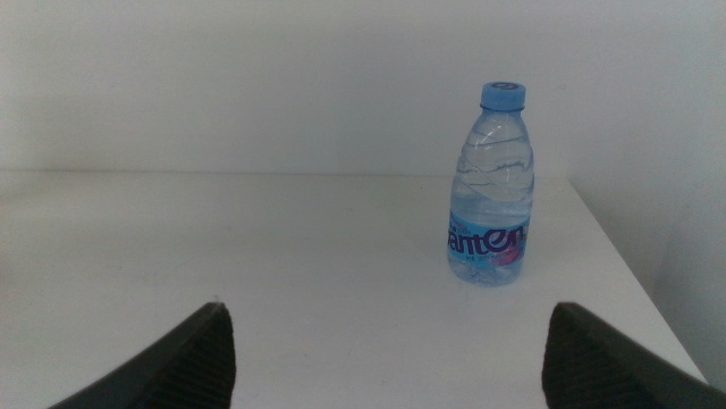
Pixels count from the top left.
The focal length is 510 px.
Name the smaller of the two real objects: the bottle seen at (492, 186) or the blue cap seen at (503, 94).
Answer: the blue cap
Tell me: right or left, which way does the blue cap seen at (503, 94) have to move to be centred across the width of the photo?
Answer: left
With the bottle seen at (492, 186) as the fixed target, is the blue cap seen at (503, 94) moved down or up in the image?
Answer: down
